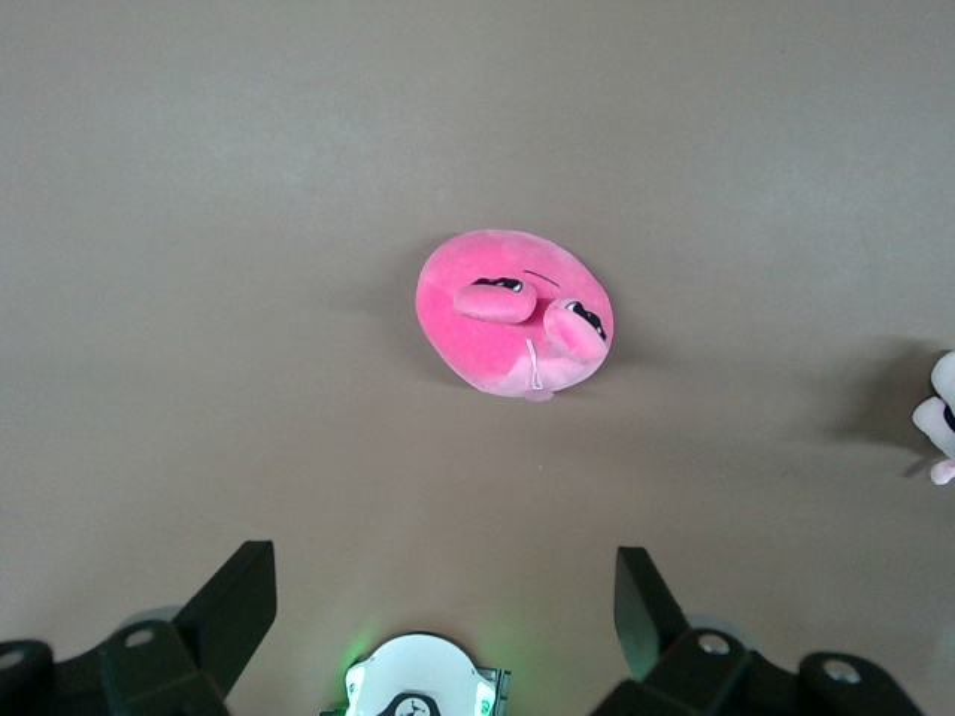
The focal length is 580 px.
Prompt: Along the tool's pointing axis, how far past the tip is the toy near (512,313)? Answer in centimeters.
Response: 27.2

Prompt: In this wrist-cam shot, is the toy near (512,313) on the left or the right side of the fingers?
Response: right

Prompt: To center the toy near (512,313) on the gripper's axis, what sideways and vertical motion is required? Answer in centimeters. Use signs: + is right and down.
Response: 3.2, -7.6

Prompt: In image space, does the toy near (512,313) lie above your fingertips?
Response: yes

